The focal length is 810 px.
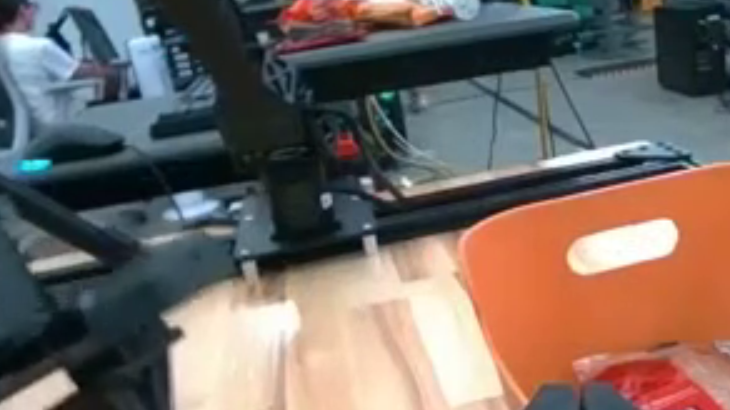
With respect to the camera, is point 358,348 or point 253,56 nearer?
point 358,348

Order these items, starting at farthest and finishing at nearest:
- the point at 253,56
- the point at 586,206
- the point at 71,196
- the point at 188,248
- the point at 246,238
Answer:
the point at 71,196, the point at 246,238, the point at 253,56, the point at 586,206, the point at 188,248

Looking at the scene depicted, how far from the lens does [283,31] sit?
112.1 cm

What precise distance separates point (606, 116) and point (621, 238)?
11.266 feet

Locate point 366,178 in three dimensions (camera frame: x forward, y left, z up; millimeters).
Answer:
(858, -5, 26)

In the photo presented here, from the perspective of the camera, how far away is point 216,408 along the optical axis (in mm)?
520

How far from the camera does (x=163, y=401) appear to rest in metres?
0.324

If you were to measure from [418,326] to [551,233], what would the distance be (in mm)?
194

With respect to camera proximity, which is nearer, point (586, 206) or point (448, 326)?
point (586, 206)

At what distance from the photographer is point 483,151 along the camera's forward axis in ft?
9.963

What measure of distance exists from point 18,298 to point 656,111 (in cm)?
366.0

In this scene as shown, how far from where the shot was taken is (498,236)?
1.258 ft

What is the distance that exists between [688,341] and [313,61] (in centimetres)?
64.5

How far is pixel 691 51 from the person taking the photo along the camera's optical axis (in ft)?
11.843

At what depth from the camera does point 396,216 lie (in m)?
0.748

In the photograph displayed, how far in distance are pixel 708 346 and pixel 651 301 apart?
0.122 feet

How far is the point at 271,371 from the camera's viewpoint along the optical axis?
0.551 metres

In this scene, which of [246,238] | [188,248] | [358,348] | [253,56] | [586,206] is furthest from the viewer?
[246,238]

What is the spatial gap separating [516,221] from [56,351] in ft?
0.671

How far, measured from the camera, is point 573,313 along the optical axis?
399 millimetres

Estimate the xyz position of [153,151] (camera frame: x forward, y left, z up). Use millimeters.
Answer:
(974, 230, 58)

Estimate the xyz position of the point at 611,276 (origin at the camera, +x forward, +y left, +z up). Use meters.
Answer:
(0.398, -0.125, -0.036)

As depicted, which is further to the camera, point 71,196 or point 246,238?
point 71,196
